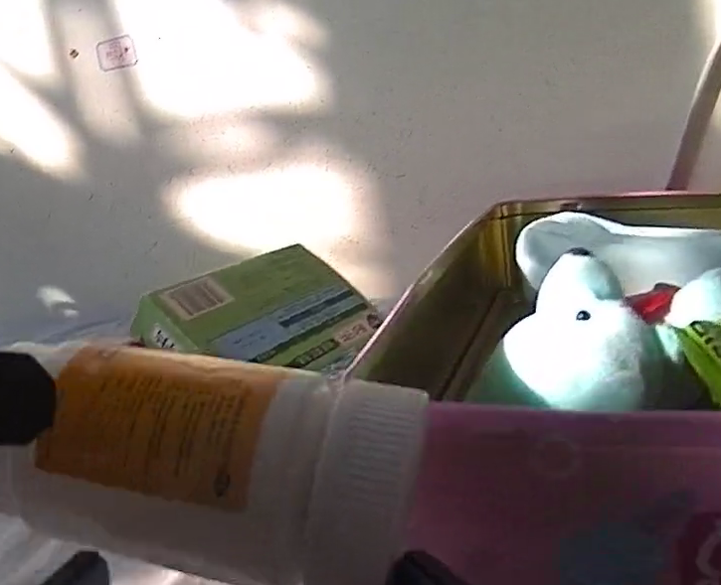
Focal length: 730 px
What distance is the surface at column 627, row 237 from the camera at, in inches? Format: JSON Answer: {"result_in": 12.7}
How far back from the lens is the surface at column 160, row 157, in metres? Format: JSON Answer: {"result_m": 0.548}
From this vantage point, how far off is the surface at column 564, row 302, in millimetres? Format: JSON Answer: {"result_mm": 279}
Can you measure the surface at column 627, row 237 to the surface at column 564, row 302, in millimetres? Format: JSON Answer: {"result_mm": 69}
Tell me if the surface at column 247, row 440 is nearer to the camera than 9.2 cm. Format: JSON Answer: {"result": false}
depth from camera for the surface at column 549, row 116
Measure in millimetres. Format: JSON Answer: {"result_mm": 476}
